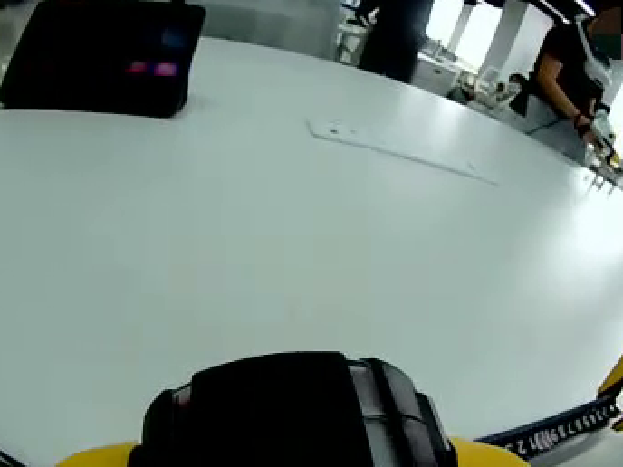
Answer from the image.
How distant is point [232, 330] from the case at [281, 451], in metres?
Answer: 0.135 m
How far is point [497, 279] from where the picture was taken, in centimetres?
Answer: 31.8 cm
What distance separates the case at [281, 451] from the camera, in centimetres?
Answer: 6.8 cm
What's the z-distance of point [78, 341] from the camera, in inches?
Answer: 6.4 in
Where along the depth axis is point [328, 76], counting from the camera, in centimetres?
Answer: 81.6 cm
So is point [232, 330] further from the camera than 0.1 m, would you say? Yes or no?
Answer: Yes
